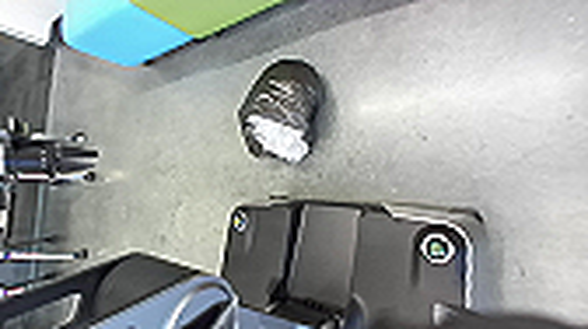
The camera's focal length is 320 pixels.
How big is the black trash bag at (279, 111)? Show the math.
True size: about 34.1 cm
Endpoints: (268, 155), (293, 60)
Size in pixels = sqrt((293 - 268)^2 + (155 - 60)^2) = 98 px
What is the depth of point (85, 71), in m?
2.358
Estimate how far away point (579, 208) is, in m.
0.729
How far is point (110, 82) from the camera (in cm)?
211.7
